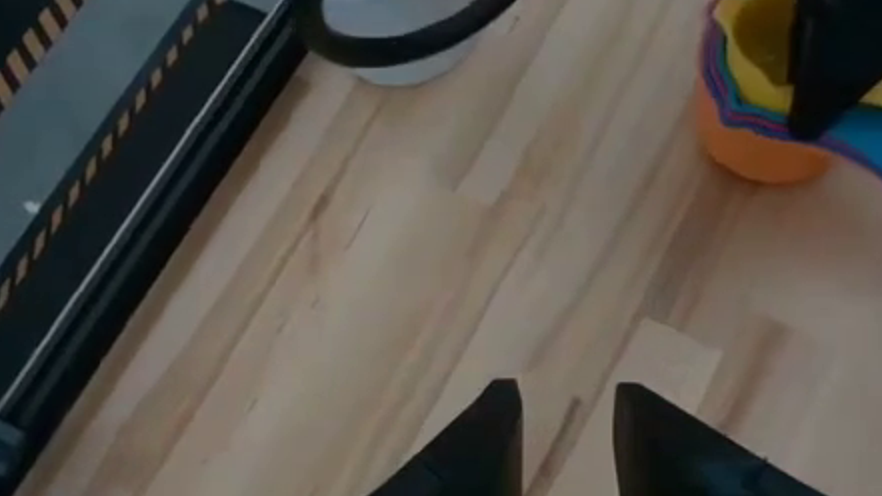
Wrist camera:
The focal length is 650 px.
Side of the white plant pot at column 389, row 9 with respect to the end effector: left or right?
left
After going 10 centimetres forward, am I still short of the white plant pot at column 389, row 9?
Yes
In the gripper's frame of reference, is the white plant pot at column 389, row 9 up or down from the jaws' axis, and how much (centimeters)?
8.5 up
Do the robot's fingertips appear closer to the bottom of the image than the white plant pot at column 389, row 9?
Yes
